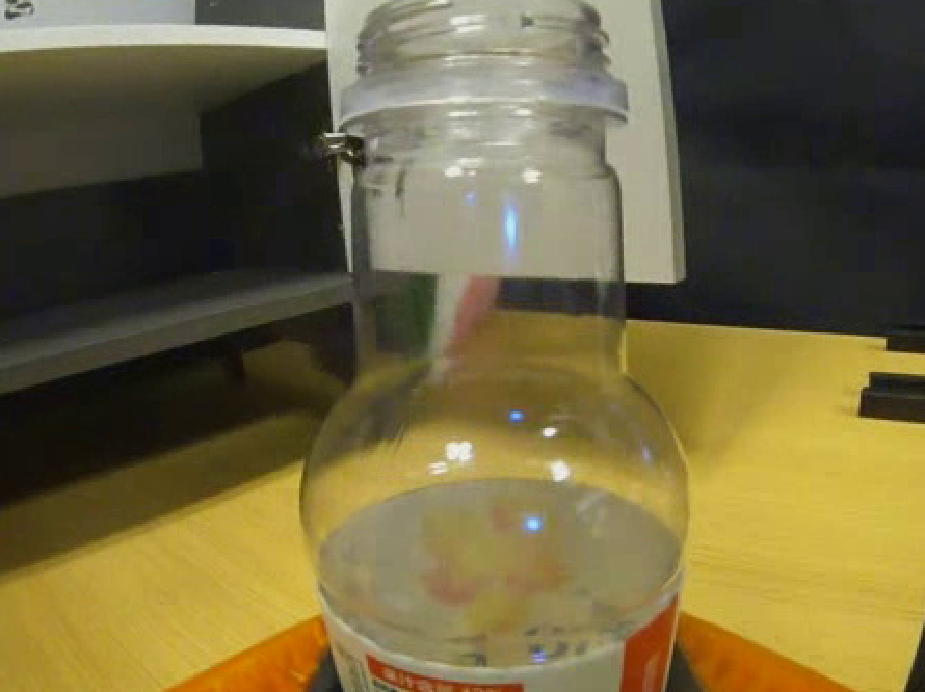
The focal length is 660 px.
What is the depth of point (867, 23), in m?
0.939
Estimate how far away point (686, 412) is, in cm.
47.4
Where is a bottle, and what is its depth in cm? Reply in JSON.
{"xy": [495, 464], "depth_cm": 8.7}
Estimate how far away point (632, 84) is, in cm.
28.2
